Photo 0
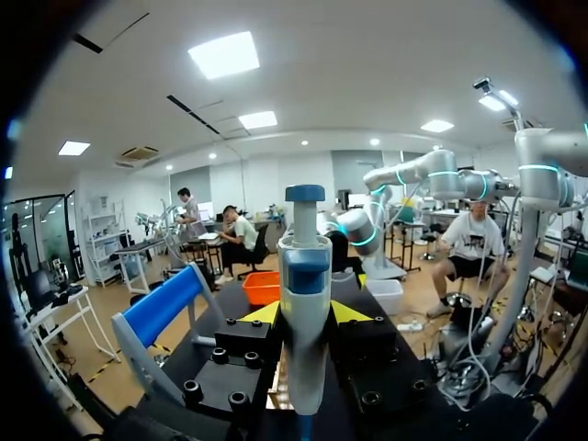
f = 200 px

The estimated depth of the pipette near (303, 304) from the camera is 8 cm.
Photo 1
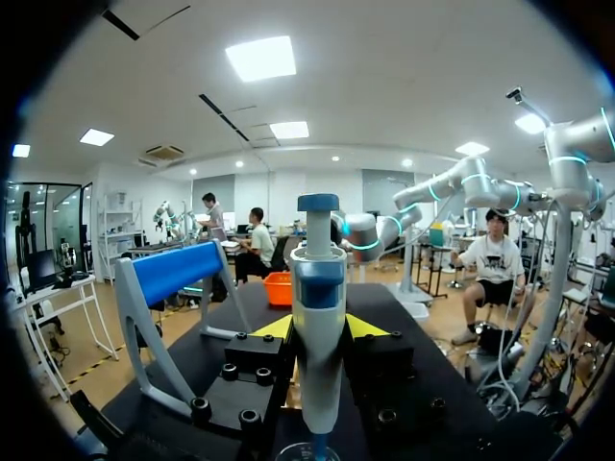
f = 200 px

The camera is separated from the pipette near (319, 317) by 9 cm.
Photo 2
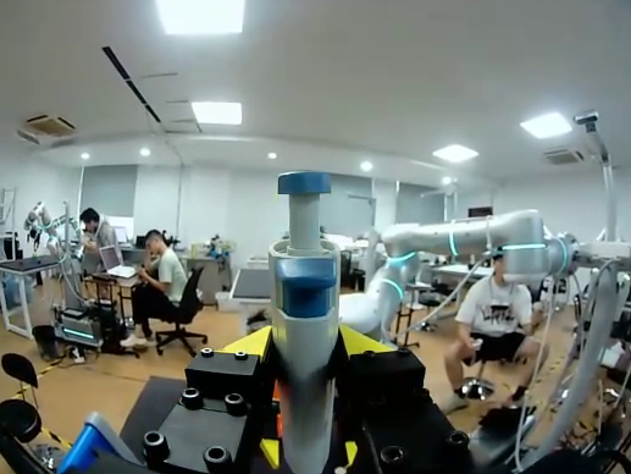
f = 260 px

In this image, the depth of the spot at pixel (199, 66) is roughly 174 cm.
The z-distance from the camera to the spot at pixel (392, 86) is 214 cm.
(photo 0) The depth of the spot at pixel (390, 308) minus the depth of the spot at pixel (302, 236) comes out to 156 cm.
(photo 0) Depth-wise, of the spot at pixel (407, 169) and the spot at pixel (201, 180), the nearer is the spot at pixel (407, 169).
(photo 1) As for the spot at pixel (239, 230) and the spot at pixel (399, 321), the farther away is the spot at pixel (239, 230).
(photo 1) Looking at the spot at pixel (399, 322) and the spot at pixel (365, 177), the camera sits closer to the spot at pixel (399, 322).
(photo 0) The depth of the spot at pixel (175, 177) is 533 cm.
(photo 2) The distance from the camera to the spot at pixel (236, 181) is 513 cm.
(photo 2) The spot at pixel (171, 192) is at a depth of 478 cm.
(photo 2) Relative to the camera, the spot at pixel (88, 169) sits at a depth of 409 cm.
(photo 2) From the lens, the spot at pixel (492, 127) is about 259 cm away.
